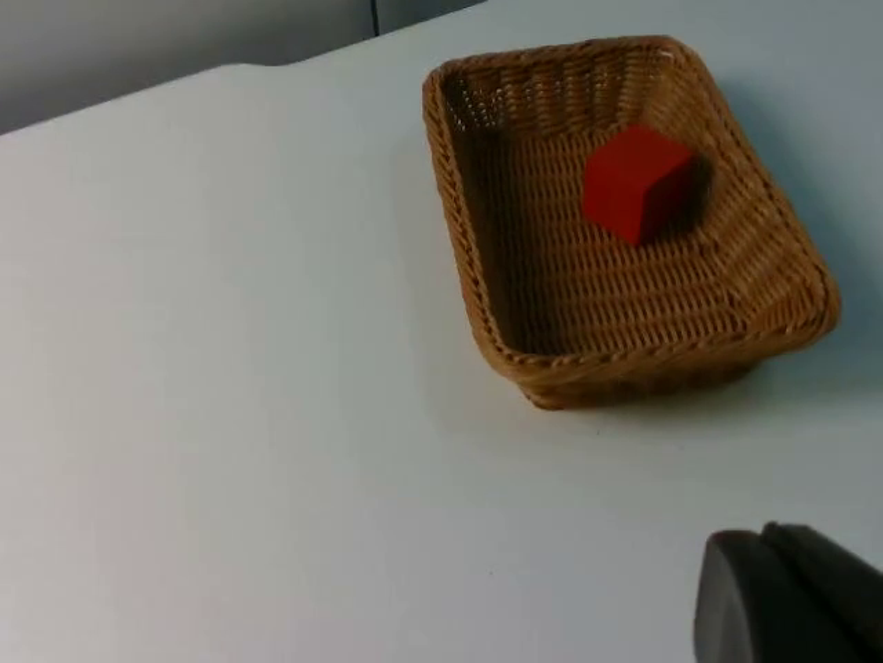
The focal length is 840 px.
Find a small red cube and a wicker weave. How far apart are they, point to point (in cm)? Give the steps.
Small red cube: at (639, 176), depth ≈ 54.5 cm
Wicker weave: at (587, 318), depth ≈ 53.8 cm
Offset in the image plane ≈ 9.8 cm
Depth offset = 54.5 − 53.8 = 0.7 cm
Total distance = √(offset in the image plane² + depth offset²) = √(9.8² + 0.7²) = 9.8 cm
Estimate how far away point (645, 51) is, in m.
0.608
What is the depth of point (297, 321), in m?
0.559
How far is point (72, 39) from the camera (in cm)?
70.4
